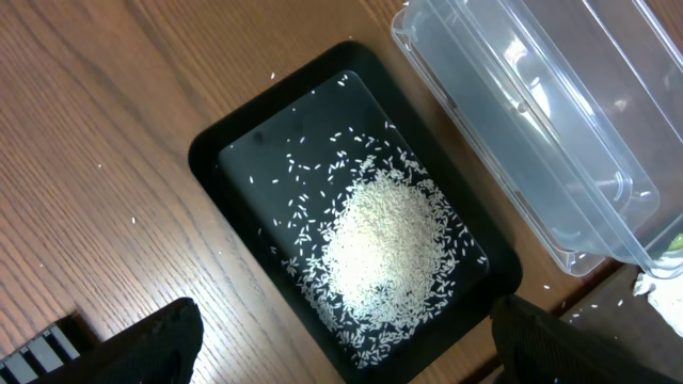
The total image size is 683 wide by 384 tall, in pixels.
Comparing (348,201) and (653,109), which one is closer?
(348,201)

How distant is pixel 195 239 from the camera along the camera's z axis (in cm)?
31.2

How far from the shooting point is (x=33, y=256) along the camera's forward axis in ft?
0.966

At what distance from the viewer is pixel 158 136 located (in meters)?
0.313

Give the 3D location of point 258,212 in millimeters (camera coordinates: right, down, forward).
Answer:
(-79, 18, 319)

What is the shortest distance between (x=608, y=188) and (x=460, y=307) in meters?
0.207

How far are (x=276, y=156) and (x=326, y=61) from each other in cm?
9.9

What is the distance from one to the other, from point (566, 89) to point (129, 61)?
0.435 metres

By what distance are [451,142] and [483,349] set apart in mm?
207

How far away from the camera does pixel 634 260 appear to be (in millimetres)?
265

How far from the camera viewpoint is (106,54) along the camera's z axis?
0.311 meters

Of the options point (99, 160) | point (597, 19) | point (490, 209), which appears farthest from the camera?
point (597, 19)

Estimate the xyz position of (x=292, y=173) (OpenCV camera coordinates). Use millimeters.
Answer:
(-48, -18, 325)

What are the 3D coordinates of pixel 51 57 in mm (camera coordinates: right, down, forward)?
(-261, -121, 306)

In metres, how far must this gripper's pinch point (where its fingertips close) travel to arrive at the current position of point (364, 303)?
0.243

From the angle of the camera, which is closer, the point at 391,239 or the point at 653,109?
the point at 391,239

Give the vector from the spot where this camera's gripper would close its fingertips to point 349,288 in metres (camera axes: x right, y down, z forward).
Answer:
(0.005, 0.056, 0.230)

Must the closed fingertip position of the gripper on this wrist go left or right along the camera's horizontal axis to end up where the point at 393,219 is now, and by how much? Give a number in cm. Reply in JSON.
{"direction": "right", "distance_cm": 4.8}

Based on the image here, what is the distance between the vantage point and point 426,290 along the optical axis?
335mm

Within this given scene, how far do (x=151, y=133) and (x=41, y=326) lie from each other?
18.8 cm

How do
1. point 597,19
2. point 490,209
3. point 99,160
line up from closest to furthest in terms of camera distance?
1. point 99,160
2. point 490,209
3. point 597,19

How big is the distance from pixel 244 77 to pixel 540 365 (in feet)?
1.050

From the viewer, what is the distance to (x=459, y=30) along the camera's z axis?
27.1cm

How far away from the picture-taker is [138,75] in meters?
0.314

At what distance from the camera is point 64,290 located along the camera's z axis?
0.296 metres

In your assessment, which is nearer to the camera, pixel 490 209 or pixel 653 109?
pixel 490 209

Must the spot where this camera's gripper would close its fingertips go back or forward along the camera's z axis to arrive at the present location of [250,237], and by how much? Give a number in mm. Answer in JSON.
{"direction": "forward", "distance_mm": 221}
